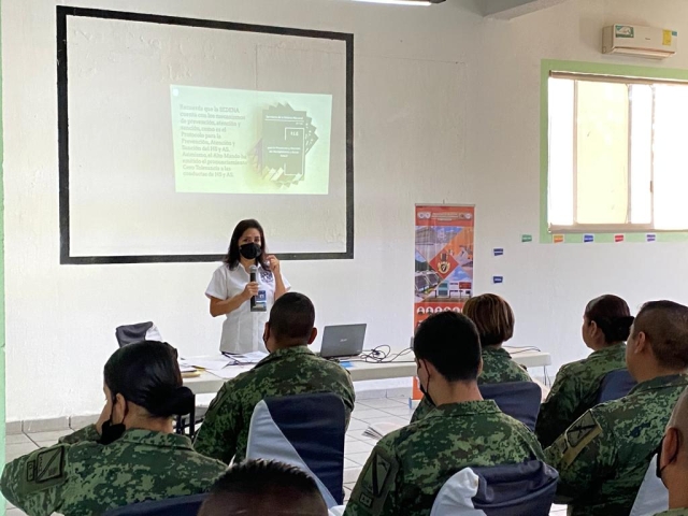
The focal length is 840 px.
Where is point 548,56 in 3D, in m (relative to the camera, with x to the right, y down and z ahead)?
(1.84, -1.81, 7.53)

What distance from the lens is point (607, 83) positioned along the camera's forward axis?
785 centimetres

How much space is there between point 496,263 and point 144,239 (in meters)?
3.09

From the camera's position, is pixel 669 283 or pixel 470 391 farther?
pixel 669 283

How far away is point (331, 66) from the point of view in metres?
6.65

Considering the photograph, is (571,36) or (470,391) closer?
(470,391)

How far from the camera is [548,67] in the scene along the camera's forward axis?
7.53 meters

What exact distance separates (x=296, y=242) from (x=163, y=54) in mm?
1719

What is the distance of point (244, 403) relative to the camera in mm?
2754

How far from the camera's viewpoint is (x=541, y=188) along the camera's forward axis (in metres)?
7.57

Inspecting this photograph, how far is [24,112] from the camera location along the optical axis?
5.64 m

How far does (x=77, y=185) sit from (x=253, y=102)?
145 centimetres

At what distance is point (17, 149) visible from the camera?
222 inches

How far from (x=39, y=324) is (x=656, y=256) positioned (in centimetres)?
562

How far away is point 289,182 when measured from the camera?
654cm

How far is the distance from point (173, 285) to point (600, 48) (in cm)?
449

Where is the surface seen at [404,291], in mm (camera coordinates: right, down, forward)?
(512, 286, 7059)

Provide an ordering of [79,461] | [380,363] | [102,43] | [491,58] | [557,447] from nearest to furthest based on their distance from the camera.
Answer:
[79,461]
[557,447]
[380,363]
[102,43]
[491,58]

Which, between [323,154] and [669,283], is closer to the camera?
[323,154]

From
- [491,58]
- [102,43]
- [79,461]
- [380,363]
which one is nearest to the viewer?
[79,461]

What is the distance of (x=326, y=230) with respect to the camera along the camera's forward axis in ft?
21.9

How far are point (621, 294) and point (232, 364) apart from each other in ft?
16.2

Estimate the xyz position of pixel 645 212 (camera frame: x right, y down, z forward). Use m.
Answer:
(2.91, -0.44, 8.09)
